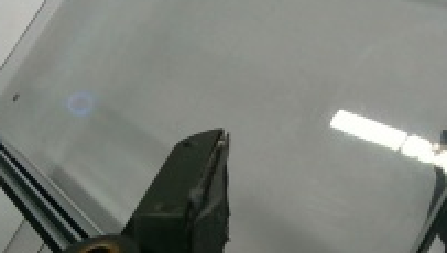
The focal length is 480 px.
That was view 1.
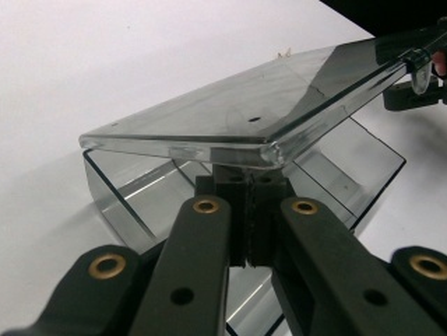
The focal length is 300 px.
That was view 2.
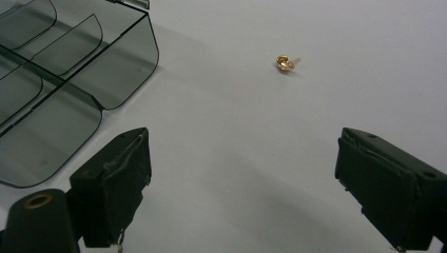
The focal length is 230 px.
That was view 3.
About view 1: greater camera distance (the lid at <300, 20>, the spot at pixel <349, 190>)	The lid at <300, 20>
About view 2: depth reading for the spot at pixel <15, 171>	0.19 m
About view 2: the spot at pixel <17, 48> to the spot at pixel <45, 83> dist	0.05 m
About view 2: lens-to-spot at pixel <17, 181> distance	0.18 m
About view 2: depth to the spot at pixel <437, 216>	0.27 m
